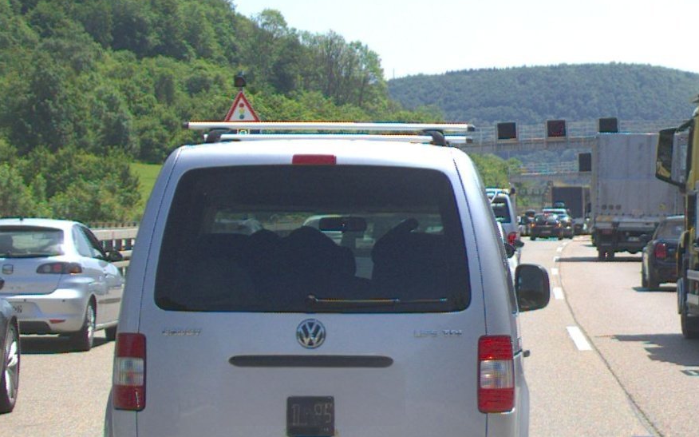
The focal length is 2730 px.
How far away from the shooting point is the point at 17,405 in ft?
66.3

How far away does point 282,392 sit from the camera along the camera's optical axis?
10.4m

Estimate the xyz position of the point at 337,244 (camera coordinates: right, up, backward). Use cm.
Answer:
(-5, -10, -1113)

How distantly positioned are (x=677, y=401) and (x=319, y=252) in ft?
35.5

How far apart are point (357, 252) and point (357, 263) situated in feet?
0.34

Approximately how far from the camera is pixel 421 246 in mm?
10498

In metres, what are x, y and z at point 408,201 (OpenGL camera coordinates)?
(0.27, 0.08, -12.54)

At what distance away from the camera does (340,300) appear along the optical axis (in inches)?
421

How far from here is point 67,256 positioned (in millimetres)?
29054

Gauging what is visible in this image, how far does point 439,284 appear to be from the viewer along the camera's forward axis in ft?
34.3

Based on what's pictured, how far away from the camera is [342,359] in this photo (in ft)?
34.0

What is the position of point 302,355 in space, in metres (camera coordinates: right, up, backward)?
(-0.18, -0.52, -10.37)

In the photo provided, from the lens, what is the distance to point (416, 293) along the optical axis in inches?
413

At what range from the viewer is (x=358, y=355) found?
410 inches
